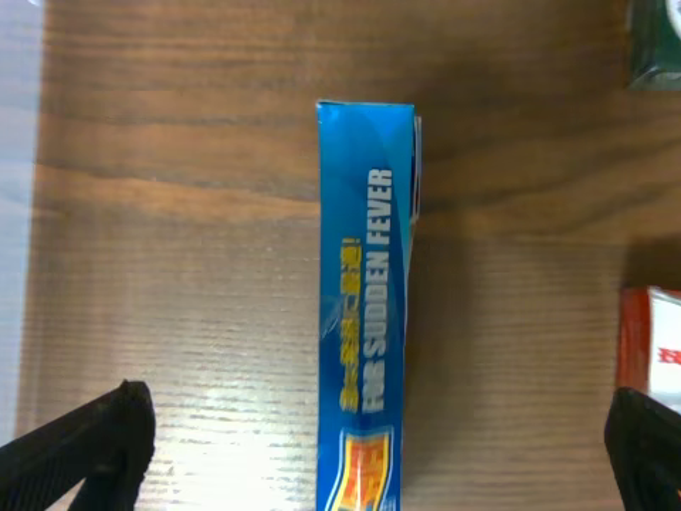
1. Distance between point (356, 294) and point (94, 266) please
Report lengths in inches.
It's about 7 in.
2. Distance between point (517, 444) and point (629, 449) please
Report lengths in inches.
It's about 6 in.
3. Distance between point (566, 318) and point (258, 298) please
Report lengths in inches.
It's about 6 in.
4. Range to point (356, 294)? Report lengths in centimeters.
Maybe 11 cm.
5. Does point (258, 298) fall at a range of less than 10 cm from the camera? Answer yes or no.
No
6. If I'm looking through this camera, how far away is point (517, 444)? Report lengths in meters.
About 0.21 m.
